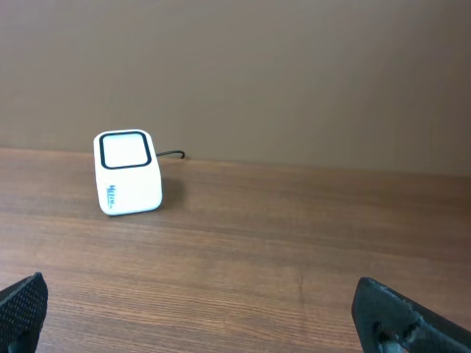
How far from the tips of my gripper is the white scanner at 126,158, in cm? It measures 39.4 cm.
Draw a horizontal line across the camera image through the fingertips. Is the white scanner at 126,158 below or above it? In the camera image, the white scanner at 126,158 is above the fingertips.
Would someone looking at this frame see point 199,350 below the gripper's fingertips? Yes.
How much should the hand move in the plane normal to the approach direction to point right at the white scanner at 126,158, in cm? You'd move 11.1 cm to the left and 10.0 cm down.
